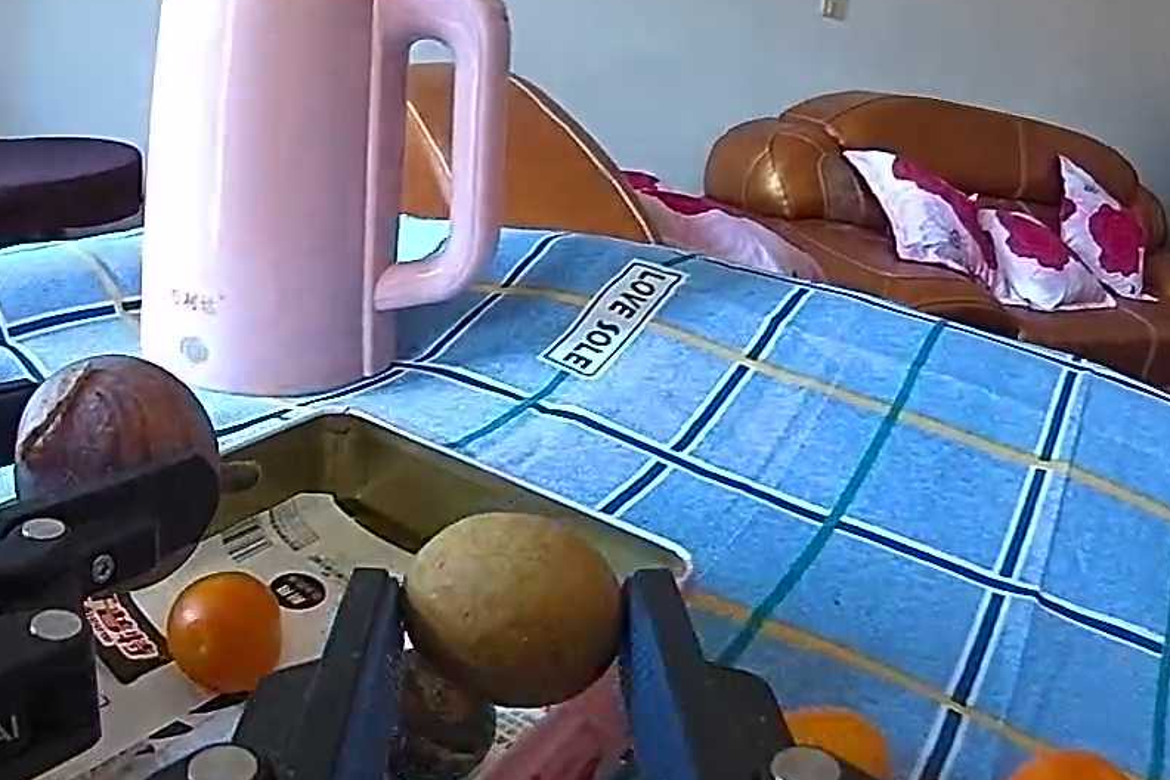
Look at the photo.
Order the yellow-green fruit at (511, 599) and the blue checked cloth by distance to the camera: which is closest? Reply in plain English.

The yellow-green fruit is nearer the lens.

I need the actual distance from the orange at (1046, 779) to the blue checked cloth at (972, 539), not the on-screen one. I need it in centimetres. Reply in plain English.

Approximately 15.8cm.

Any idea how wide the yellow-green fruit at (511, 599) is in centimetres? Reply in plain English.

Approximately 2.7cm.

